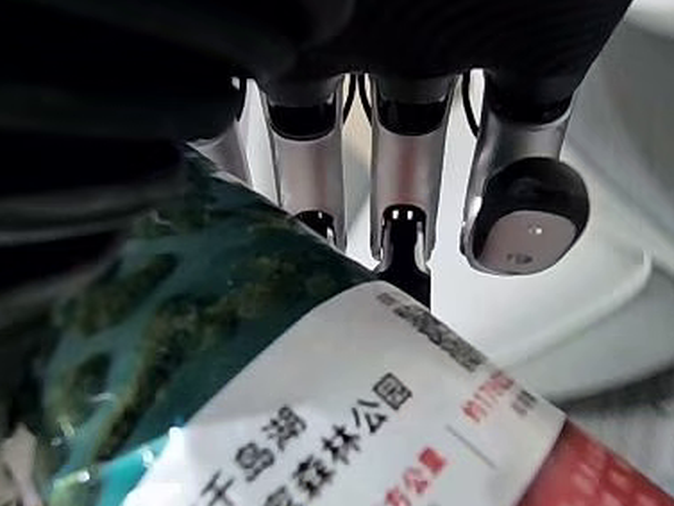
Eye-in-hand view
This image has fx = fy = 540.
Question: the depth at the point at [596, 0]?
Answer: approximately 64 mm

Question: Which has the lower depth value, the point at [546, 52] or the point at [624, 108]?
Answer: the point at [546, 52]

Question: Camera distance of the point at [553, 63]?
Answer: approximately 76 mm

Question: Estimate how far from the lens the point at [424, 351] is.
Answer: approximately 73 mm

Question: Judge whether the point at [59, 337] lies more than 41 mm away from the camera. Write 1 for yes and 0 for no.
Answer: 1

Question: Depth of the point at [208, 374] from the viewer?
Answer: approximately 72 mm

